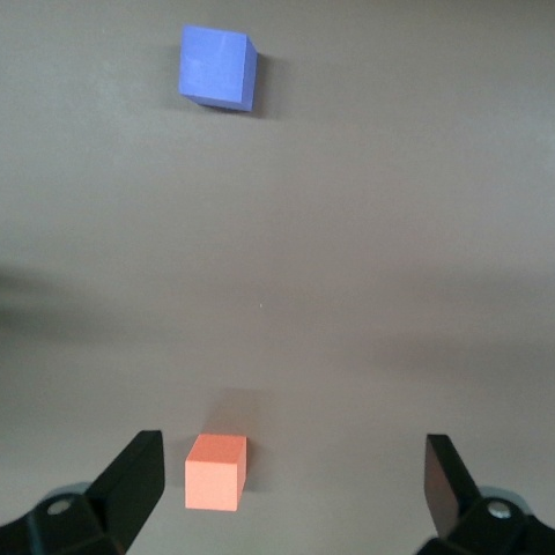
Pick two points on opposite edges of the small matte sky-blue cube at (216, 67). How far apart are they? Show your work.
True span ≈ 6.9 cm
Opposite edges: (181, 64), (254, 72)
Span in the image = sqrt((254 - 181)^2 + (72 - 64)^2) = 73 px
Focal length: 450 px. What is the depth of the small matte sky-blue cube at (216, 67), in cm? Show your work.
Distance = focal length * true span / span in the image = 450 * 6.9 / 73 = 42.5 cm
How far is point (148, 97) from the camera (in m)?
0.474
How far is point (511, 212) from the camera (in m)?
0.504
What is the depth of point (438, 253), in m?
0.515
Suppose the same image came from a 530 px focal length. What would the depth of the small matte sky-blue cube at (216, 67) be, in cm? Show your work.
Distance = focal length * true span / span in the image = 530 * 6.9 / 73 = 50.1 cm
